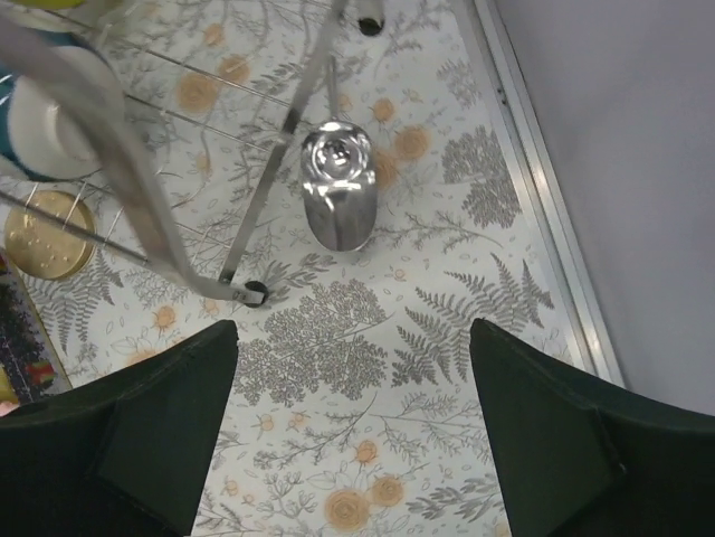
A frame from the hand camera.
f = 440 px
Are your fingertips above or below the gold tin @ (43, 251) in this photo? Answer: below
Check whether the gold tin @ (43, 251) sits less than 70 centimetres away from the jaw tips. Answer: yes
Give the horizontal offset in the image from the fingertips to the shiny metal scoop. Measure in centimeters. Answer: left 1.6
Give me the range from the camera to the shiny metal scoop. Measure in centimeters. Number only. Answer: 34.8
